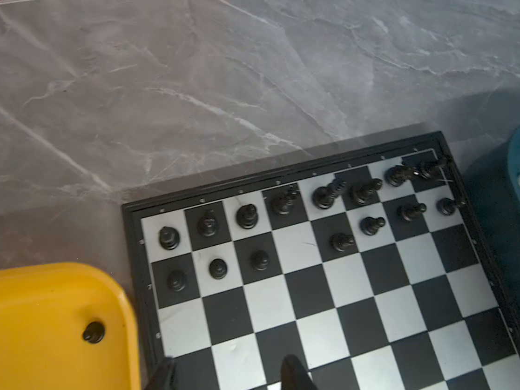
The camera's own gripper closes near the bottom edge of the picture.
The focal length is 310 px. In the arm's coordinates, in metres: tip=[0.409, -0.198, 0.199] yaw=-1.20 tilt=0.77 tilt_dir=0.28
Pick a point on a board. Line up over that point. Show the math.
Board: pixel (385, 314)
Going straight down, the gripper lands at: (209, 329)
Offset right in the image ≈ 0.148 m
Offset up in the image ≈ 0.008 m
Image right, in the arm's axes = (cos(yaw), sin(yaw)) = (cos(-1.20), sin(-1.20)) = (0.362, -0.932)
Image up, in the arm's axes = (-sin(yaw), cos(yaw)) = (0.932, 0.362)
Move = offset right × image right + offset up × image up = 0.148 × (0.362, -0.932) + 0.008 × (0.932, 0.362) = (0.061, -0.135) m
New position = tip + move = (0.409, -0.198) + (0.061, -0.135) = (0.470, -0.333) m
Length of the move = √(0.061² + (-0.135)²) = 0.148 m
Lined up already (within 0.02 m)? 0.148 ≥ 0.02, so no
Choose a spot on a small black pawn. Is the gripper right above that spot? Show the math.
Small black pawn: pixel (369, 225)
Going straight down, the gripper lands at: (209, 329)
Offset right in the image ≈ 0.137 m
Offset up in the image ≈ 0.077 m
Image right, in the arm's axes = (cos(yaw), sin(yaw)) = (cos(-1.20), sin(-1.20)) = (0.362, -0.932)
Image up, in the arm's axes = (-sin(yaw), cos(yaw)) = (0.932, 0.362)
Move = offset right × image right + offset up × image up = 0.137 × (0.362, -0.932) + 0.077 × (0.932, 0.362) = (0.121, -0.100) m
New position = tip + move = (0.409, -0.198) + (0.121, -0.100) = (0.530, -0.298) m
Length of the move = √(0.121² + (-0.100)²) = 0.157 m
Lined up (within 0.02 m)? 0.157 ≥ 0.02, so no
